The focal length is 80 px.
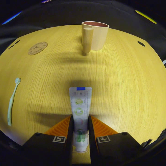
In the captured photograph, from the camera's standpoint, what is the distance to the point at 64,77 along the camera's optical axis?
0.175 m

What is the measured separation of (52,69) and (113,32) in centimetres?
40.6

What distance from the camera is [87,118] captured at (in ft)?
0.393

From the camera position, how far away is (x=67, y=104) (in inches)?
5.85

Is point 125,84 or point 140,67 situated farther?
point 140,67

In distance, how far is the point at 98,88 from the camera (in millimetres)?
164

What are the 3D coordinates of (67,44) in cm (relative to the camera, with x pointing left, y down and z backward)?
(5.6, -15.8, -23.1)

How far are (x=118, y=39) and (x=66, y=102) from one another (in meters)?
0.362

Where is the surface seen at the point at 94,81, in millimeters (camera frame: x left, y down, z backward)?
(-28, -3, -171)

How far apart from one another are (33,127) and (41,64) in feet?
0.669

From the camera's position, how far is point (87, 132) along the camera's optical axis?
0.111 metres

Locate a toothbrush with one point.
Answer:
(11, 102)

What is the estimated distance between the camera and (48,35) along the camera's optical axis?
0.277 metres

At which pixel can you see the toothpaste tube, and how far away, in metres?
(79, 108), 0.119 metres

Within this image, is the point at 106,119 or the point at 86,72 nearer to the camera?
the point at 106,119

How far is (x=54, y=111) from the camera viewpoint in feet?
0.462

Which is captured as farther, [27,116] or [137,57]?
[137,57]

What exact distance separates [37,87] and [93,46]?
20.4 cm

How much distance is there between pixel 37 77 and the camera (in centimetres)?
17.5
